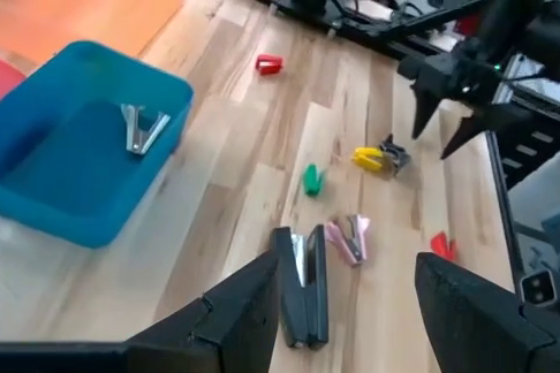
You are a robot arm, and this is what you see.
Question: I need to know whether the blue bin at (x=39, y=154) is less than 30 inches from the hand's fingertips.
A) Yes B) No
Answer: A

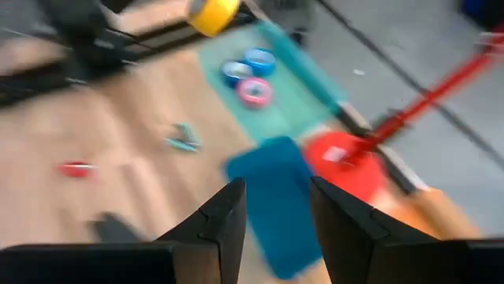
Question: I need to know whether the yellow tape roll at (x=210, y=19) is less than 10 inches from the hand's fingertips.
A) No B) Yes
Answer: B

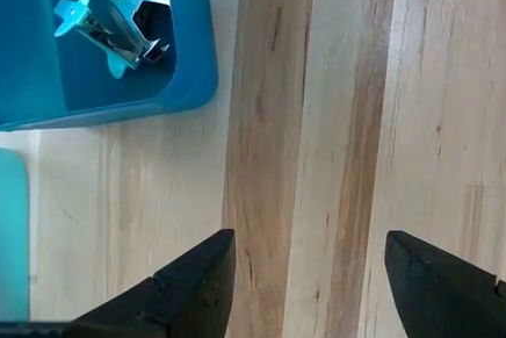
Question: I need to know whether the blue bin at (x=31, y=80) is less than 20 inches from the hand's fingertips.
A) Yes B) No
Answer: A

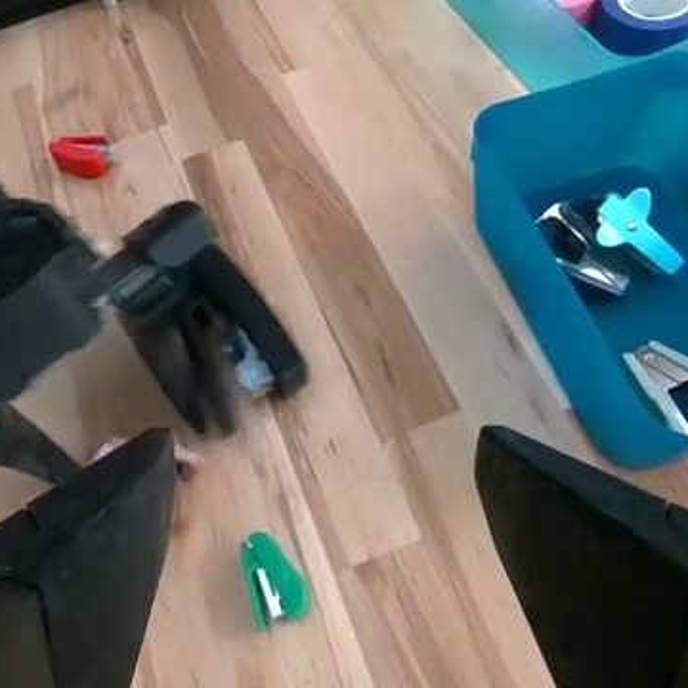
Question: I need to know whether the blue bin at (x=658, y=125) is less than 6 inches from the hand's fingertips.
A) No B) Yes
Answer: A

